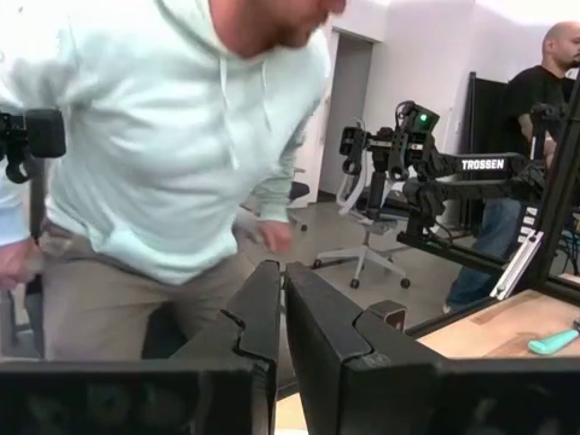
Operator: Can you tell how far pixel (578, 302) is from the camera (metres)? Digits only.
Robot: 0.699
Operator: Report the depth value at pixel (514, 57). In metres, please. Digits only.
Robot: 4.157
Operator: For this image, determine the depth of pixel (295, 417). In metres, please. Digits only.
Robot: 0.342
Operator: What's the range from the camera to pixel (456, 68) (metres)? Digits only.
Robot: 4.412
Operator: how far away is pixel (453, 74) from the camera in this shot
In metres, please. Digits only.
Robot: 4.434
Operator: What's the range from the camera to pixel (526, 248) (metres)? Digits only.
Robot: 0.721
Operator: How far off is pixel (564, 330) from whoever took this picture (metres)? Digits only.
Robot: 0.598
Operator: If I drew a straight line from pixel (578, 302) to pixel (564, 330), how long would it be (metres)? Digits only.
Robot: 0.134
